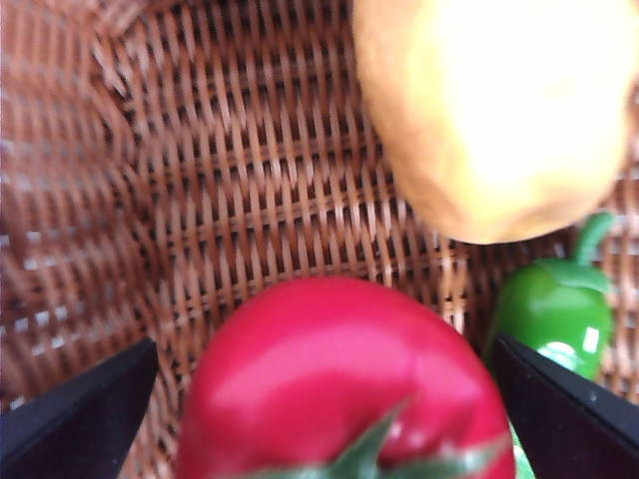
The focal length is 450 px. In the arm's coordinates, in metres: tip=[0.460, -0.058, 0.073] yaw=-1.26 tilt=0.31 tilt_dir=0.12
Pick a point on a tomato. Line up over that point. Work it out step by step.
Tomato: at (344, 384)
Spot straight below the gripper: (330, 348)
Error right in the image ~ 0.000 m
Error up in the image ~ 0.004 m
Image right, in the arm's axes = (cos(yaw), sin(yaw)) = (cos(-1.26), sin(-1.26)) = (0.306, -0.952)
Image up, in the arm's axes = (-sin(yaw), cos(yaw)) = (0.952, 0.306)
Move = error right * image right + error up * image up = 0.000 * (0.306, -0.952) + 0.004 * (0.952, 0.306) = (0.004, 0.001) m
Target = tip + move = (0.460, -0.058) + (0.004, 0.001) = (0.464, -0.057) m
Length of the move = sqrt(0.004**2 + 0.001**2) = 0.004 m
Lined up already (within 0.02 m)? 0.004 < 0.02, so yes
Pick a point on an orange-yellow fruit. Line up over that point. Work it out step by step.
Orange-yellow fruit: at (495, 111)
Spot straight below the gripper: (330, 348)
Error right in the image ~ 0.034 m
Error up in the image ~ 0.059 m
Image right, in the arm's axes = (cos(yaw), sin(yaw)) = (cos(-1.26), sin(-1.26)) = (0.306, -0.952)
Image up, in the arm's axes = (-sin(yaw), cos(yaw)) = (0.952, 0.306)
Move = error right * image right + error up * image up = 0.034 * (0.306, -0.952) + 0.059 * (0.952, 0.306) = (0.067, -0.014) m
Target = tip + move = (0.460, -0.058) + (0.067, -0.014) = (0.527, -0.072) m
Length of the move = sqrt(0.067**2 + (-0.014)**2) = 0.068 m
Lined up already (within 0.02 m)? 0.068 >= 0.02, so no
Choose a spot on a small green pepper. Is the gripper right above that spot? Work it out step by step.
Small green pepper: at (554, 314)
Spot straight below the gripper: (330, 348)
Error right in the image ~ 0.063 m
Error up in the image ~ 0.008 m
Image right, in the arm's axes = (cos(yaw), sin(yaw)) = (cos(-1.26), sin(-1.26)) = (0.306, -0.952)
Image up, in the arm's axes = (-sin(yaw), cos(yaw)) = (0.952, 0.306)
Move = error right * image right + error up * image up = 0.063 * (0.306, -0.952) + 0.008 * (0.952, 0.306) = (0.027, -0.058) m
Target = tip + move = (0.460, -0.058) + (0.027, -0.058) = (0.487, -0.116) m
Length of the move = sqrt(0.027**2 + (-0.058)**2) = 0.064 m
Lined up (within 0.02 m)? 0.064 >= 0.02, so no
